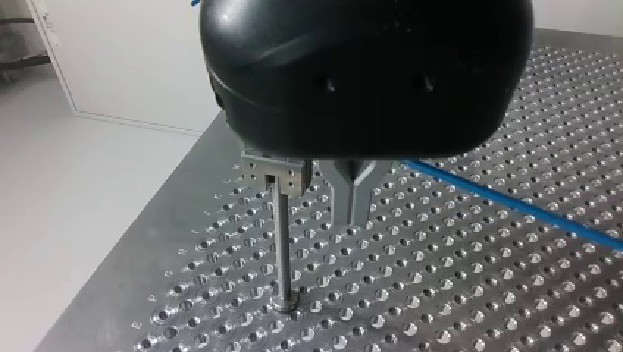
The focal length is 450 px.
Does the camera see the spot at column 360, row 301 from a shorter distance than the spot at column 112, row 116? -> Yes
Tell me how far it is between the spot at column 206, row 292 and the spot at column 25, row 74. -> About 6.6 feet
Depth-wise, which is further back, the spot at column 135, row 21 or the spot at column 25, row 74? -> The spot at column 25, row 74
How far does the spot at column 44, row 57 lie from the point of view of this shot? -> About 5.7 feet
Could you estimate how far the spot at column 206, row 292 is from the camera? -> About 1.0 feet
